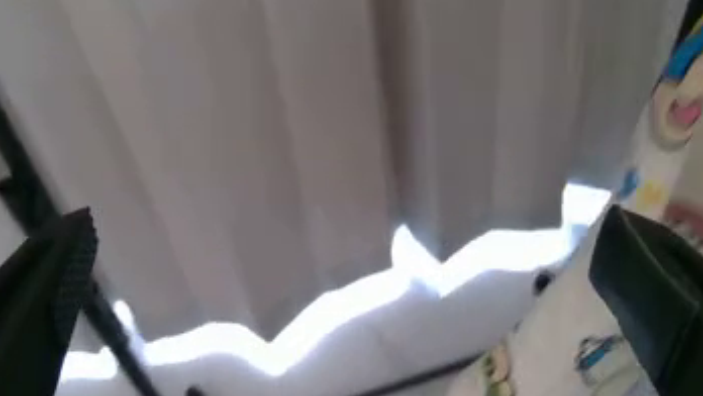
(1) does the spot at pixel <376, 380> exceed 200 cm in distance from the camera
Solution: no
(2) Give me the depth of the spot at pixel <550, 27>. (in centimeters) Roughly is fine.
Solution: 116 cm
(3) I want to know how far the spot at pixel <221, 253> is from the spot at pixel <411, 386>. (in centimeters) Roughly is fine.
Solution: 43 cm
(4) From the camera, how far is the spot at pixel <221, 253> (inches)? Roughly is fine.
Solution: 49 in
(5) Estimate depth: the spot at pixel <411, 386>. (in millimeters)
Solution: 1215 mm
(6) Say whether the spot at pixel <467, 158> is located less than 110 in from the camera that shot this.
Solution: yes
